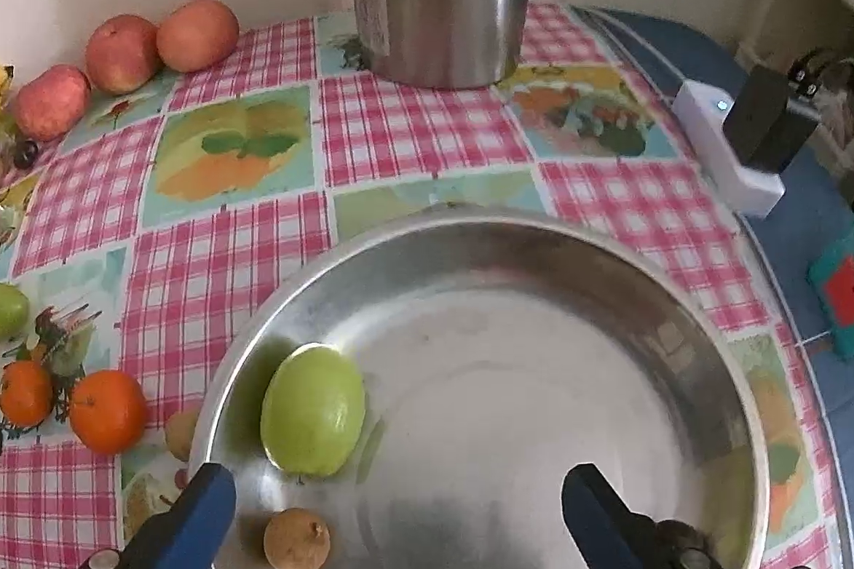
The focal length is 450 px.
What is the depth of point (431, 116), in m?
0.258
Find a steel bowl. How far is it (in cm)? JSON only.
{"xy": [516, 348], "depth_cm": 19.5}
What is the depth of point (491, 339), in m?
0.197
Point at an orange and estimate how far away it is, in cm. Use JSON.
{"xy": [108, 407], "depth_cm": 16.3}
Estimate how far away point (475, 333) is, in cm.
19.9
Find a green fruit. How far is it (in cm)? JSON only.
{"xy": [314, 400], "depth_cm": 15.5}
